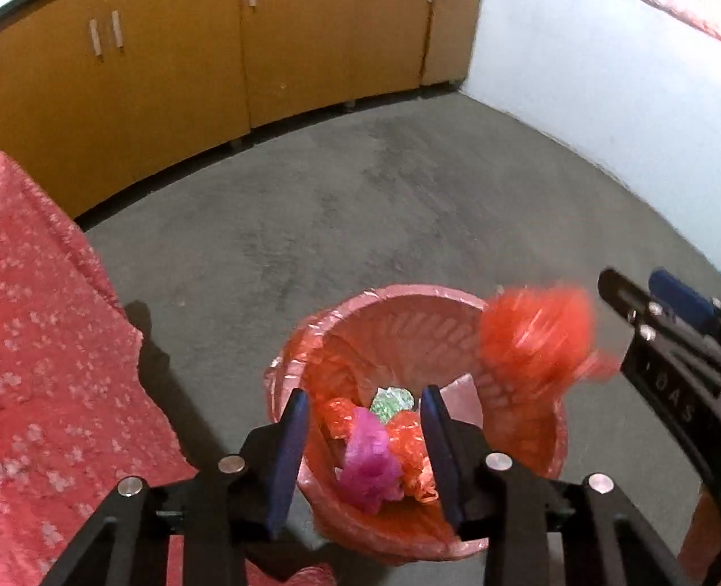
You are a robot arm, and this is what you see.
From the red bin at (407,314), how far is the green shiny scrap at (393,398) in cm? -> 15.3 cm
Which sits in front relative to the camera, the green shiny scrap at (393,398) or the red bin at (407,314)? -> The red bin
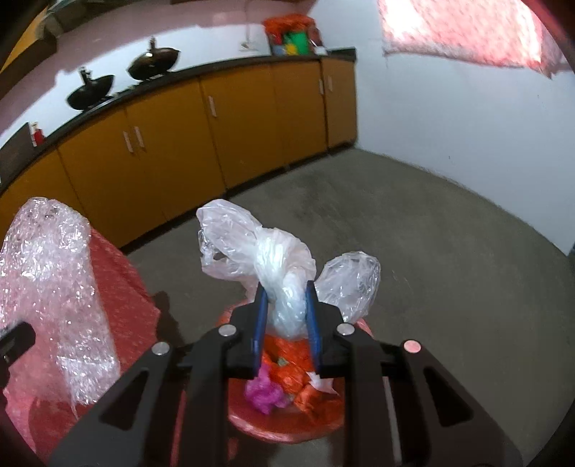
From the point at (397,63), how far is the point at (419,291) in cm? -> 142.4 cm
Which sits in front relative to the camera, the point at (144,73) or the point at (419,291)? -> The point at (419,291)
